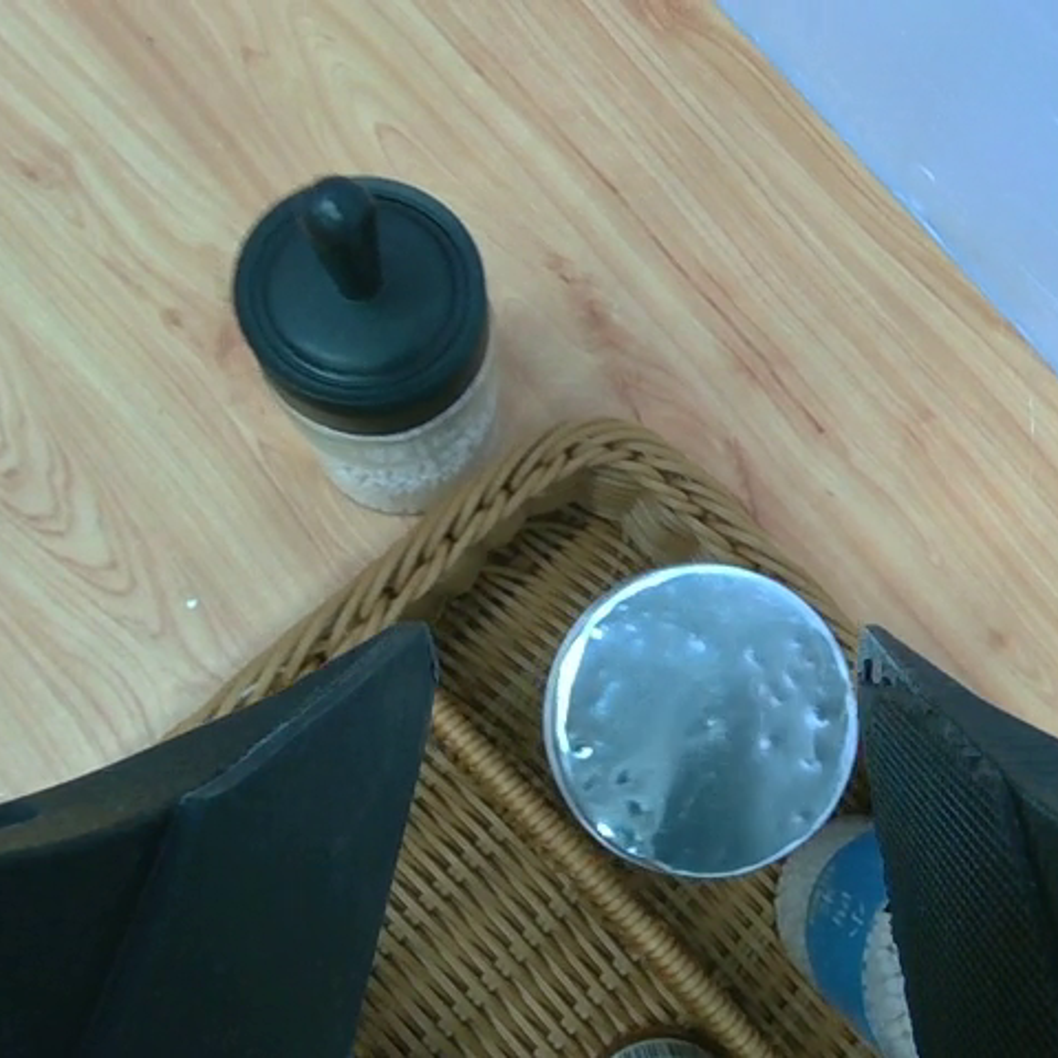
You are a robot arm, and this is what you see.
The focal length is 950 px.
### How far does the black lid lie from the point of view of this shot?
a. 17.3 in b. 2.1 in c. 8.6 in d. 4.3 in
c. 8.6 in

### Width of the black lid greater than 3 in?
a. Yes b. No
b. No

